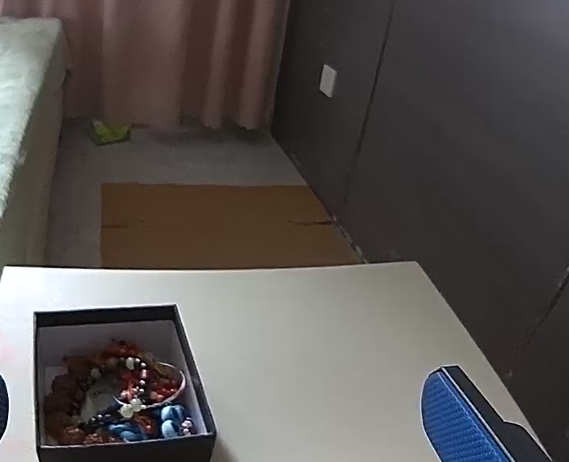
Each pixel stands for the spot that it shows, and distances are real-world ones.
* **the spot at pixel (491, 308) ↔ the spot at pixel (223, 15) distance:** 124.7 cm
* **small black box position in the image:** (128, 459)
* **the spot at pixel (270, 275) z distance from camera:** 48.6 cm
